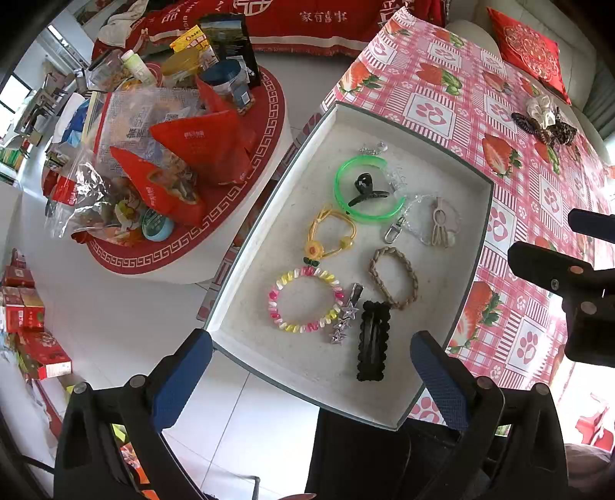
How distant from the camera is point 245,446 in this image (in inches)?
28.83

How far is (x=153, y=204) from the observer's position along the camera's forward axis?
30.4cm

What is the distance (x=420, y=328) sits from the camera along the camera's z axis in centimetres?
21.9

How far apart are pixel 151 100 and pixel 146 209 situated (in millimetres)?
291

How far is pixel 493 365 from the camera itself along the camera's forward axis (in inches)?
8.20

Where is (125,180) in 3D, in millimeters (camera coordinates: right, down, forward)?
(-424, -189, 397)

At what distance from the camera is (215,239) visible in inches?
19.62

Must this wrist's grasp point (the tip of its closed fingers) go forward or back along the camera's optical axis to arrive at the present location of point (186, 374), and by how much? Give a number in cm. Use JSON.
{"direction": "back", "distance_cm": 5.2}

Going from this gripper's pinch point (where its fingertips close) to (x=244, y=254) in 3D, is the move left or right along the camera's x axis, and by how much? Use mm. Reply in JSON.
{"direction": "left", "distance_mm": 62}

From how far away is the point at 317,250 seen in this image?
0.741 ft

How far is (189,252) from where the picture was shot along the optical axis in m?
0.471

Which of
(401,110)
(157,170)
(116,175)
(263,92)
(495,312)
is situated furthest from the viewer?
(263,92)

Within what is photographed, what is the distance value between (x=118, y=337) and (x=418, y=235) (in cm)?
124.7

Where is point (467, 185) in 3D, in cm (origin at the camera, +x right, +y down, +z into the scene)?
(19.4, -9.5, 23.4)

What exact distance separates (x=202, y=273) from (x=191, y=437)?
789 mm

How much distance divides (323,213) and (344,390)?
0.183m

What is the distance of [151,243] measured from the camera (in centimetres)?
47.6

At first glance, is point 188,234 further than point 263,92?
No

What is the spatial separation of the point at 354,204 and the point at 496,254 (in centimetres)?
19.1

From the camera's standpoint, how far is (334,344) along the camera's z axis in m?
0.222

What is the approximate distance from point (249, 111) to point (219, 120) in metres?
0.273

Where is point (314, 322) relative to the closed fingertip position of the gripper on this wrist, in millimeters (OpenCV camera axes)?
(5, 22, 93)

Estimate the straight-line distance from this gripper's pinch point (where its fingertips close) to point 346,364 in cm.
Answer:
11.5

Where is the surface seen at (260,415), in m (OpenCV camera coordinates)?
(-0.188, 0.575, 0.750)

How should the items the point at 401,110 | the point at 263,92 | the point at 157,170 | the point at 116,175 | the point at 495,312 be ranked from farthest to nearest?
the point at 263,92, the point at 116,175, the point at 157,170, the point at 401,110, the point at 495,312

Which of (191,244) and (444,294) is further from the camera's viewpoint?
(191,244)
